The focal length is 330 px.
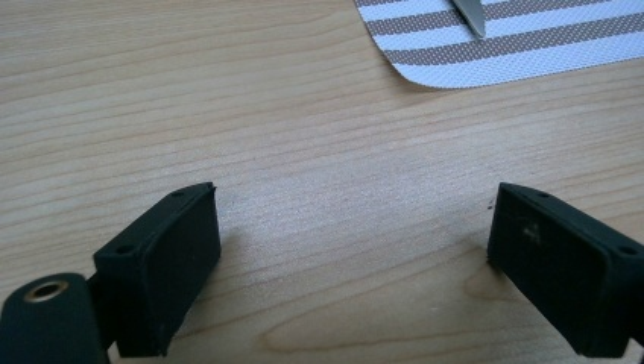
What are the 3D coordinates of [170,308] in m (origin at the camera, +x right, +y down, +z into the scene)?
(-0.030, 0.026, 0.066)

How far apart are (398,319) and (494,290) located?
1.19 inches

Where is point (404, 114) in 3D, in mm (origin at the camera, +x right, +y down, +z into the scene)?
(32, -26, 126)

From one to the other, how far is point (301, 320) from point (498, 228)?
0.059 meters

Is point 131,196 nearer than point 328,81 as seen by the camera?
Yes

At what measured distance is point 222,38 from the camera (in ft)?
0.472

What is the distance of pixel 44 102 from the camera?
0.414ft

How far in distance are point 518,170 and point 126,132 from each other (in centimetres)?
14.2

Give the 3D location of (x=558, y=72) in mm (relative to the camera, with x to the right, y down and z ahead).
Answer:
(100, -46, 137)

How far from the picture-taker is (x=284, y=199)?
0.357 feet

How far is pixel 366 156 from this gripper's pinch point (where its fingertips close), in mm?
17

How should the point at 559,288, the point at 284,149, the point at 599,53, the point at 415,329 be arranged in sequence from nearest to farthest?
the point at 559,288
the point at 415,329
the point at 284,149
the point at 599,53

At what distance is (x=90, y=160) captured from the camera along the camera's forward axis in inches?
4.50

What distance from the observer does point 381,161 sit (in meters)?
0.116

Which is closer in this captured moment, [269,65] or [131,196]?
[131,196]

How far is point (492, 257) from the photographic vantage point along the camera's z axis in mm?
98

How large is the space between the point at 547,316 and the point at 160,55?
159 millimetres

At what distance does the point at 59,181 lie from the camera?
0.362 ft

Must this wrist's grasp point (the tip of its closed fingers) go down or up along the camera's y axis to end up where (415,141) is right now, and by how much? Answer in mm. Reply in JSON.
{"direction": "up", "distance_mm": 21}

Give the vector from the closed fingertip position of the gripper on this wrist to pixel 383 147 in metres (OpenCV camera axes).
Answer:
(0.012, -0.019, 0.006)

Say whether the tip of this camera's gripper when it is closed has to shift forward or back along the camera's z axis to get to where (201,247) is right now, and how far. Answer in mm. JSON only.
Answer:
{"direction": "back", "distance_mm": 33}

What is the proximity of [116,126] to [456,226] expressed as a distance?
0.411 feet

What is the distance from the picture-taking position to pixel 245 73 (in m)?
0.134

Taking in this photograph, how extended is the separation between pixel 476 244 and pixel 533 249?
30mm

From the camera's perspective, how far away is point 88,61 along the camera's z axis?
0.447 feet

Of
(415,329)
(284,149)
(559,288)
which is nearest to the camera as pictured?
(559,288)
